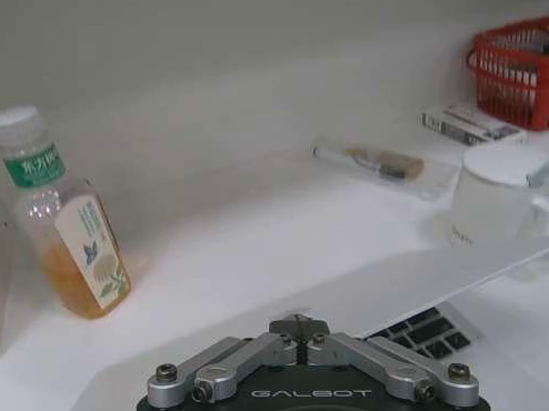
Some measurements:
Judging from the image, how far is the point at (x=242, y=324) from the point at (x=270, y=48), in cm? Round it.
38 cm
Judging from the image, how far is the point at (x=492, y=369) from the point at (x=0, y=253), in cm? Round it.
51 cm
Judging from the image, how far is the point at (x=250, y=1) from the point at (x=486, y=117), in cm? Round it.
38 cm
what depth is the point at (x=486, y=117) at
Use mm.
664 mm
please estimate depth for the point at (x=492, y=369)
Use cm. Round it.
32 cm
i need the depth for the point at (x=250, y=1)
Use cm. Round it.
56 cm
